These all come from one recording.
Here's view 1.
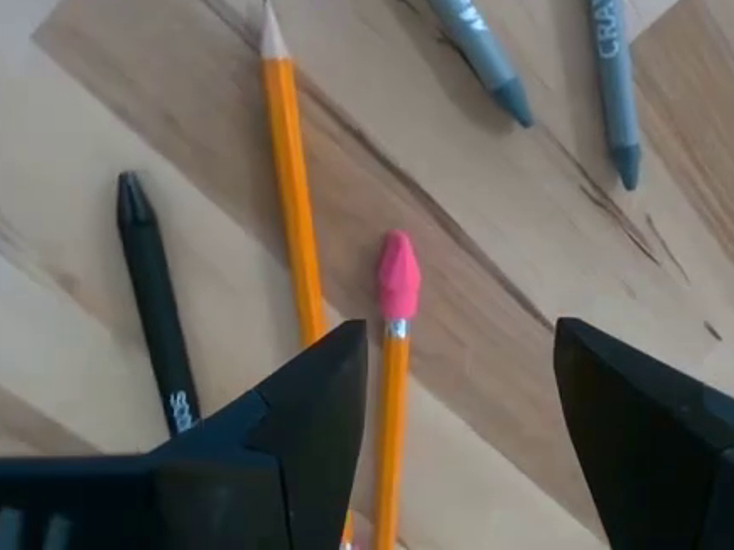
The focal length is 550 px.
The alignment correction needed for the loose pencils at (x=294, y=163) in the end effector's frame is 4.2cm to the left and 2.7cm up.
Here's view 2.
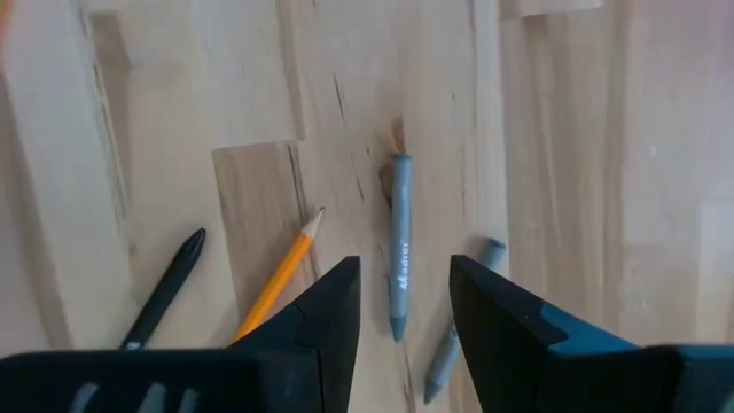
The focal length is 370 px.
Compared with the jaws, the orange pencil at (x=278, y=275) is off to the left.
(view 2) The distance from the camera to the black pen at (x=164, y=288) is 17.3cm.
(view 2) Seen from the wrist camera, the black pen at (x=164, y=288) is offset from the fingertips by 10.9cm to the left.
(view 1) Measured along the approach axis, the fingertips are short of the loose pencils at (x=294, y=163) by 4.4cm.
